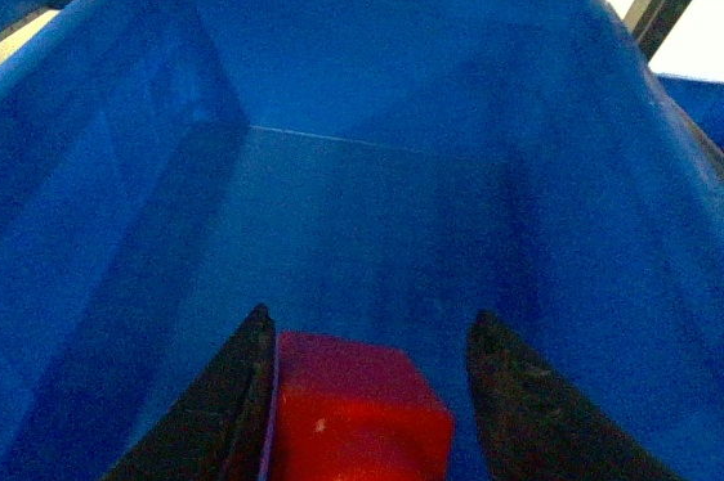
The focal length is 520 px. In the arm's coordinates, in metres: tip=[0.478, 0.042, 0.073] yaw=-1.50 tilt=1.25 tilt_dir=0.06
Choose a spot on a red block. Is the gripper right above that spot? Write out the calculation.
Red block: pixel (358, 418)
Where the gripper would land: (361, 336)
Offset right in the image ≈ -0.002 m
Offset up in the image ≈ -0.021 m
Image right, in the arm's axes = (cos(yaw), sin(yaw)) = (cos(-1.50), sin(-1.50)) = (0.071, -0.997)
Image up, in the arm's axes = (-sin(yaw), cos(yaw)) = (0.997, 0.071)
Move = offset right * image right + offset up * image up = -0.002 * (0.071, -0.997) + (-0.021) * (0.997, 0.071) = (-0.021, 0.001) m
New position = tip + move = (0.478, 0.042) + (-0.021, 0.001) = (0.457, 0.043) m
Distance to move = sqrt((-0.021)^2 + 0.001^2) = 0.021 m
Lined up (within 0.02 m)? 0.021 >= 0.02, so no
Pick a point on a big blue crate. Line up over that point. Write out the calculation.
Big blue crate: pixel (94, 143)
Where the gripper would land: (361, 336)
Offset right in the image ≈ -0.135 m
Offset up in the image ≈ 0.172 m
Image right, in the arm's axes = (cos(yaw), sin(yaw)) = (cos(-1.50), sin(-1.50)) = (0.071, -0.997)
Image up, in the arm's axes = (-sin(yaw), cos(yaw)) = (0.997, 0.071)
Move = offset right * image right + offset up * image up = -0.135 * (0.071, -0.997) + 0.172 * (0.997, 0.071) = (0.162, 0.147) m
New position = tip + move = (0.478, 0.042) + (0.162, 0.147) = (0.640, 0.189) m
Distance to move = sqrt(0.162^2 + 0.147^2) = 0.219 m
Already lined up (within 0.02 m)? 0.219 >= 0.02, so no
